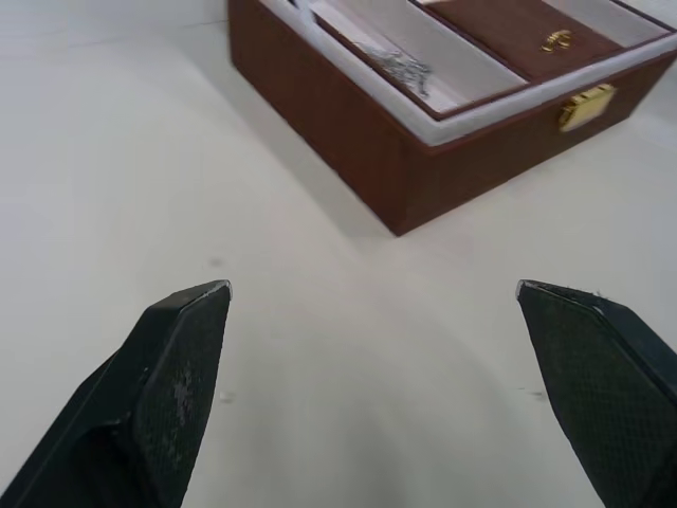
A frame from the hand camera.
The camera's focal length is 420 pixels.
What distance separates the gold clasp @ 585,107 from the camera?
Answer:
Relative to the camera, the gold clasp @ 585,107 sits at a depth of 20.9 cm.
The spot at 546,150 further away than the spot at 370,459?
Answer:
Yes.
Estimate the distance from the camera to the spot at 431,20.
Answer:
The camera sees the spot at 431,20 at a depth of 21.6 cm.
